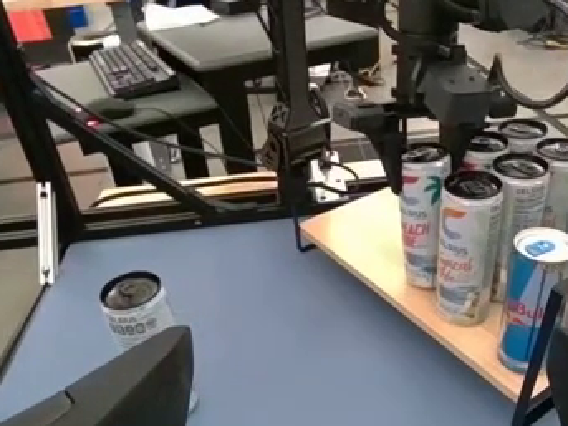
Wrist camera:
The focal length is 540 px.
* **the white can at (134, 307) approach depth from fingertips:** 0.323 meters
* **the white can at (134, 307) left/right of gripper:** Left
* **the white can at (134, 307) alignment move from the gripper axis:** Left: 0.179 meters and down: 0.144 meters
